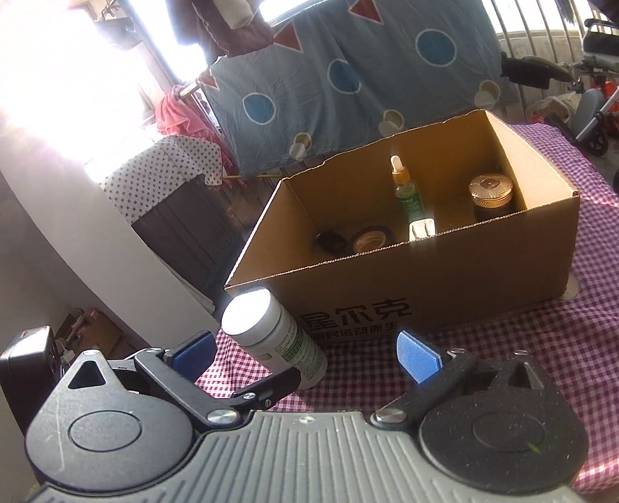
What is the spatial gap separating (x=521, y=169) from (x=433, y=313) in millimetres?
172

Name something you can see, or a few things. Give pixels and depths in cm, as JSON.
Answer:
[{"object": "dropper bottle", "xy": [406, 190], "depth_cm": 31.9}, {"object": "tape roll", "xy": [373, 238], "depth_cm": 35.8}, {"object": "gold-lidded jar", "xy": [491, 195], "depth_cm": 25.5}]

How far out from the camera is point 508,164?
251 millimetres

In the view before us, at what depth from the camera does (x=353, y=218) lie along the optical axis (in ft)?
1.347

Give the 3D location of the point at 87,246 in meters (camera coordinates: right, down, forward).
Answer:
(-0.689, -0.055, 0.716)

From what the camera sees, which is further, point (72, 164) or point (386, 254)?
point (72, 164)

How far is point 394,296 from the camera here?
0.218 metres

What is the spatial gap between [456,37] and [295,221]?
135.4 centimetres

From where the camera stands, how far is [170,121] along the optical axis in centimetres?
154.2

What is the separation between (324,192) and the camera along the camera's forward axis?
39.4 centimetres

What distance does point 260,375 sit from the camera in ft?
0.979

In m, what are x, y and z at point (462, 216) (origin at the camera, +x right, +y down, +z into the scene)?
(0.191, -0.057, 0.315)

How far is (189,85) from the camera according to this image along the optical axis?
1.493 meters

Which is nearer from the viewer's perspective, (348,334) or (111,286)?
(348,334)

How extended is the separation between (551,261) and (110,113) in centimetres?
218.6

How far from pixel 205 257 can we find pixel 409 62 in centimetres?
136.1

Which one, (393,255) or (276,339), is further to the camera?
(276,339)

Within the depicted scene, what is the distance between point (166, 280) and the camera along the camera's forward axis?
0.981 meters
